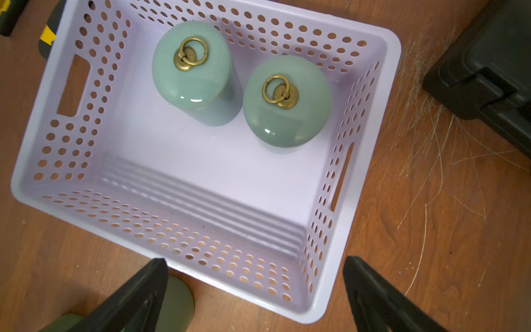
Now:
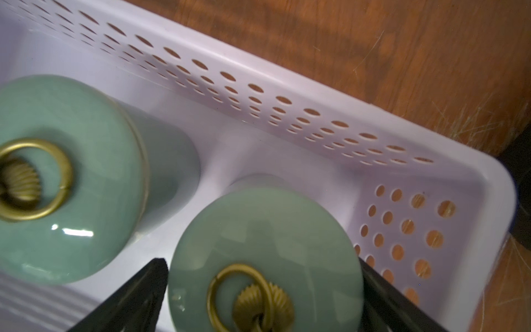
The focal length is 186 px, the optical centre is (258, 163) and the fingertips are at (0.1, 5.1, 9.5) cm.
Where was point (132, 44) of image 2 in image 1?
[213, 13]
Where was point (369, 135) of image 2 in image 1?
[332, 35]
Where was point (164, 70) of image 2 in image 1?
[224, 30]
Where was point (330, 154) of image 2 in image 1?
[322, 73]
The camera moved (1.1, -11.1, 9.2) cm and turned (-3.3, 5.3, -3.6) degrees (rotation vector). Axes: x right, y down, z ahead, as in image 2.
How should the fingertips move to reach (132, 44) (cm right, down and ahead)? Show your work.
Same point in image 1: (213, 13)
Lens distortion: small
With the camera's turn undone = (213, 13) rotated by (3.3, -5.3, 3.6) degrees = (202, -13)
Shift in x = 202 - 132 = 70 px
Pixels from centre = 202 - 258 = -56 px
Depth = (focal length × move right - pixels from centre × move ahead) / shift = (186 × 1.1 - (-56) × 9.2) / 70 = (204.6 - (-515.2)) / 70 = 719.8 / 70 = 10.3 cm
Right of the camera ≈ -6.9 cm
Down from the camera ≈ -6.2 cm
Offset = (right, down, depth) - fingertips = (-6.9, -6.2, 10.3) - (0.1, 5.1, 9.5) = (-7.0, -11.3, 0.8) cm
Between the fingers? no
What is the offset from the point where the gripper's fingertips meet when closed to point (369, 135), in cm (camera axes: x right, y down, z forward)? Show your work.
Same point in image 1: (332, 35)
Lens distortion: small, but non-square pixels can throw off triangulation
Depth ≈ 9.2 cm
Right of the camera = (x - centre x) × depth / focal length = (369 - 258) × 9.2 / 186 = 5.5 cm
Down from the camera = (y - centre y) × depth / focal length = (135 - 163) × 9.2 / 186 = -1.4 cm
Offset = (right, down, depth) - fingertips = (5.5, -1.4, 9.2) - (0.1, 5.1, 9.5) = (5.4, -6.5, -0.3) cm
Between the fingers? no
